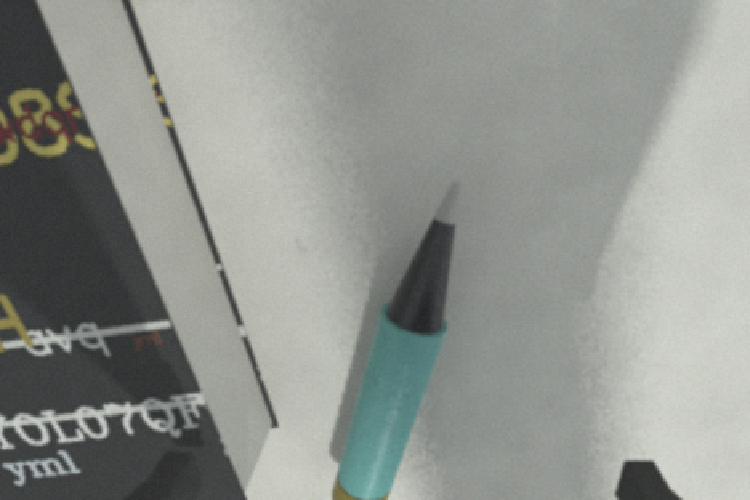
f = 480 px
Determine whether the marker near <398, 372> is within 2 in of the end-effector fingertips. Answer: yes
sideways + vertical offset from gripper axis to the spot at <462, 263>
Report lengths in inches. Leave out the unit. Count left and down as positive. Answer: (-0.6, -1.5)
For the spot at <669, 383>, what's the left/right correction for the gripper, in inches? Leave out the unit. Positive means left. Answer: -3.1
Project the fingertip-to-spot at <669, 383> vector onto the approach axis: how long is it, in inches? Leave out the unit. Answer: 1.5
